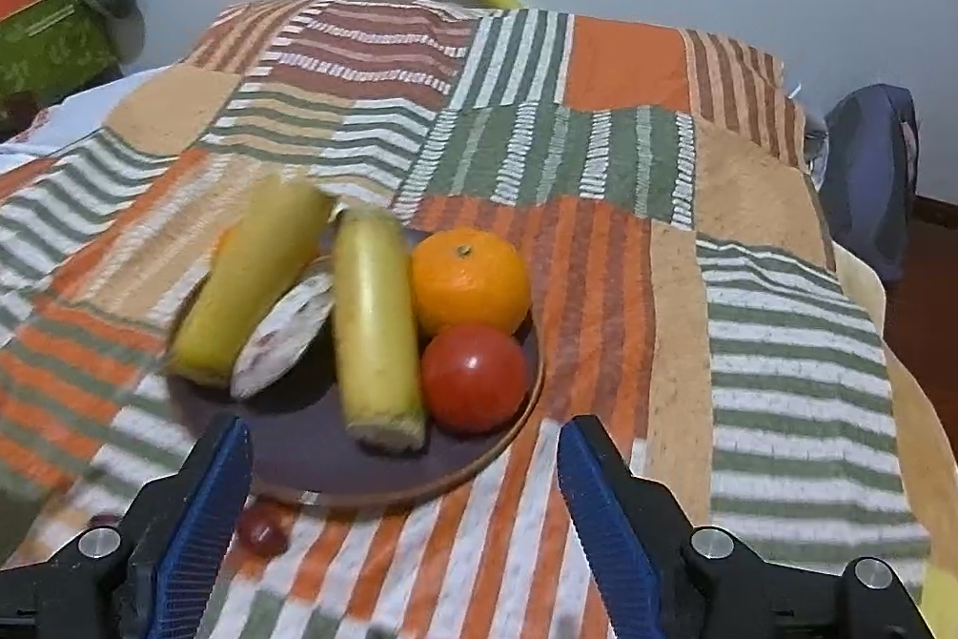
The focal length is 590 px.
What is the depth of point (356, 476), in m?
0.25
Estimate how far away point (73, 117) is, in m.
0.86
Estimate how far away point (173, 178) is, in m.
0.44
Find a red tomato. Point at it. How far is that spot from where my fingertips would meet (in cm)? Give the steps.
Where the fingertips would meet: at (406, 446), depth ~ 12.9 cm
Red tomato: at (474, 367), depth ~ 25.1 cm
Forward = object depth - fingertip depth = 25.1 - 12.9 = 12.2 cm
Right of the fingertips ~ 3.0 cm
Down from the fingertips ~ 0.0 cm
Straight-line distance = sqrt(forward**2 + right**2 + down**2) = sqrt(12.2**2 + 3.0**2 + 0.0**2) = 12.6 cm
